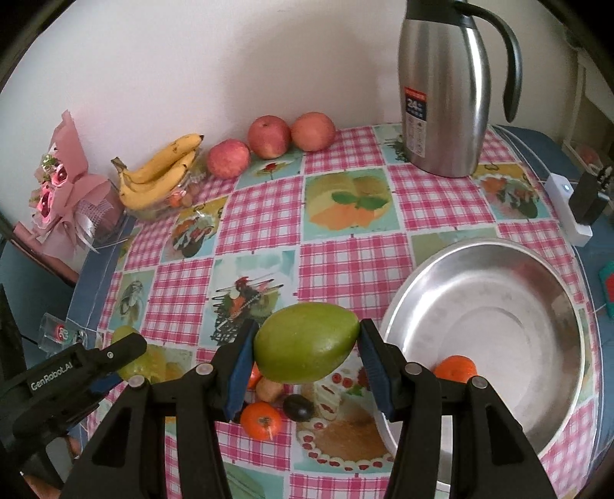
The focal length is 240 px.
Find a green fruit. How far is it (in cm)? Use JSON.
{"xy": [306, 340], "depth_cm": 9.7}
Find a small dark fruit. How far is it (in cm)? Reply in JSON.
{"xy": [299, 409], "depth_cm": 17.0}
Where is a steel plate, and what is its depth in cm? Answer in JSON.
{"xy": [487, 300], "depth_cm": 18.2}
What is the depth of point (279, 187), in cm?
33.6
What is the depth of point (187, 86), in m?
0.30
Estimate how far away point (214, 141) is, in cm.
40.5
